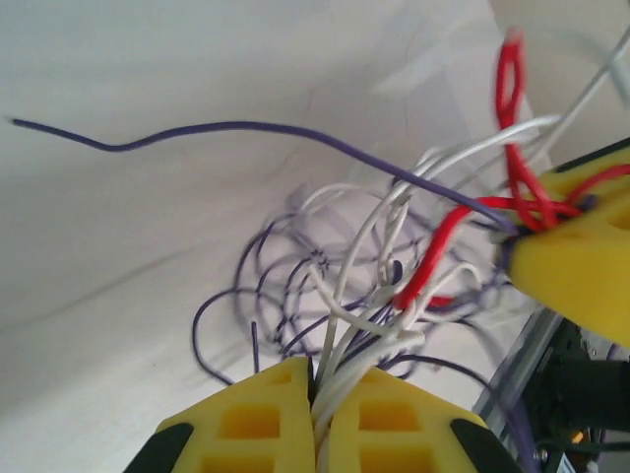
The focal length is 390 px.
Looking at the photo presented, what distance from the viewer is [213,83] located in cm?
21.2

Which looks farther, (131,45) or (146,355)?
(131,45)

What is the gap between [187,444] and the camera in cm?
5.8

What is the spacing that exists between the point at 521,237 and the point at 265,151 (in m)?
0.152

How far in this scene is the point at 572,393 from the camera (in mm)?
355

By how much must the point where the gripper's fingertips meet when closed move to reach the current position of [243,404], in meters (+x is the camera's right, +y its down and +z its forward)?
(-0.015, -0.004, -0.022)

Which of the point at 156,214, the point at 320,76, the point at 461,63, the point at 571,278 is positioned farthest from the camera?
the point at 461,63

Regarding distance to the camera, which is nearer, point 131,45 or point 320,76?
point 131,45

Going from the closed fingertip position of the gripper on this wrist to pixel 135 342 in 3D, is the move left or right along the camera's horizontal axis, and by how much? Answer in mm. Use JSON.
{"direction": "left", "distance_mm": 76}

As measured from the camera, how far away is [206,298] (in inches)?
7.21

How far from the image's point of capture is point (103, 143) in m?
0.169

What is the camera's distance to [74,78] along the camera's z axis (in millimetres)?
167

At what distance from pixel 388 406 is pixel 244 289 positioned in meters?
0.135

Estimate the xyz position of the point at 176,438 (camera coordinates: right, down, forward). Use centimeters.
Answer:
(-2.2, 3.2, 6.0)

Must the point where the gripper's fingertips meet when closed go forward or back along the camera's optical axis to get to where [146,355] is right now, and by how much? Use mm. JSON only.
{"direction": "forward", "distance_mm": 68}

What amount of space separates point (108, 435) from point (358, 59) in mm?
288

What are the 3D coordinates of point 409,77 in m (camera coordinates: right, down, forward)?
(0.084, -0.142, 0.344)

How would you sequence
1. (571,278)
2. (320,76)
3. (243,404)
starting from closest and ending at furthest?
(243,404), (571,278), (320,76)

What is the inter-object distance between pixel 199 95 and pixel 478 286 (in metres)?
0.266

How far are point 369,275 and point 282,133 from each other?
0.107m

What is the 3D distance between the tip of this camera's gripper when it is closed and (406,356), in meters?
0.183

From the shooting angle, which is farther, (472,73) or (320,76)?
(472,73)

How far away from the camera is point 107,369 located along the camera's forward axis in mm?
151

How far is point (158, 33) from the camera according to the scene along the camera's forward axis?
0.197 m

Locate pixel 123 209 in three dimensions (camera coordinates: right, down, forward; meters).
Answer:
(-0.084, -0.012, 0.168)

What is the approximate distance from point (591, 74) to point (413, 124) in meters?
0.381

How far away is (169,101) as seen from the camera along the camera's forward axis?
0.193 m
